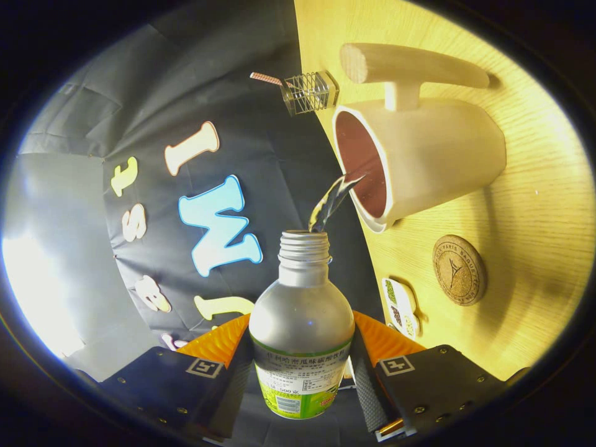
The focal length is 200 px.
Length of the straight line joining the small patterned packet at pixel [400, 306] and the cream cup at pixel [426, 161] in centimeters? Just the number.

34.7

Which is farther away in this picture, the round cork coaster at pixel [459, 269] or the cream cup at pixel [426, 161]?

round cork coaster

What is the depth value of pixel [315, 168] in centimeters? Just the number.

62.0

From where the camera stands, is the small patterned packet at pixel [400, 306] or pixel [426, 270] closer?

pixel [426, 270]

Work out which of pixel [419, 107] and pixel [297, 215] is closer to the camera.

pixel [419, 107]

